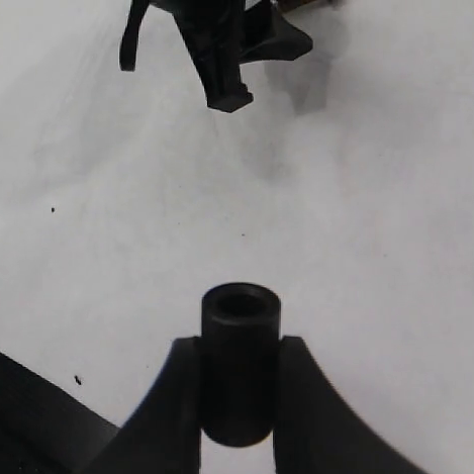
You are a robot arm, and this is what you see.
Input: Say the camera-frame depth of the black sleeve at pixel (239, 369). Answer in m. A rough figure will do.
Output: The range from the camera to the black sleeve at pixel (239, 369) is 0.10m.
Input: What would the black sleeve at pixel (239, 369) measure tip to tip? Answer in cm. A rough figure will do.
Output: The length of the black sleeve at pixel (239, 369) is about 3cm.
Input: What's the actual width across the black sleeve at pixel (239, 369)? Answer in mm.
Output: Edge to edge, the black sleeve at pixel (239, 369) spans 16mm.
